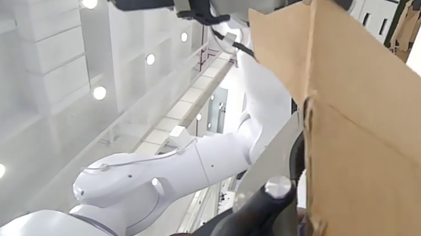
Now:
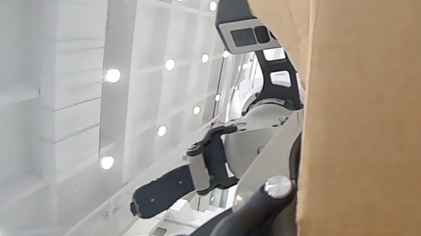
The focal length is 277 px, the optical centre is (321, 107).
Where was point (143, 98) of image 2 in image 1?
[126, 25]
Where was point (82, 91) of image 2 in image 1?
[61, 19]
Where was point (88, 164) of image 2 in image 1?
[80, 95]
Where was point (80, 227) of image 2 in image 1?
[83, 155]
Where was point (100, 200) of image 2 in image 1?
[99, 129]
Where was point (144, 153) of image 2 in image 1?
[136, 82]
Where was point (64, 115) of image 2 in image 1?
[46, 46]
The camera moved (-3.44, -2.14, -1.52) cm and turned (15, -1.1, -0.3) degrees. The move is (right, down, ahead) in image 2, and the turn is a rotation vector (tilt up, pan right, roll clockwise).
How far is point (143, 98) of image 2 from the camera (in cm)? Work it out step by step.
Same point in image 1: (126, 25)
Lens distortion: too large to triangulate
Estimated depth ≈ 514.2 cm
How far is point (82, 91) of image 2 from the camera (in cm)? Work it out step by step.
Same point in image 1: (61, 19)
Lens distortion: too large to triangulate
Estimated depth ≈ 402.0 cm
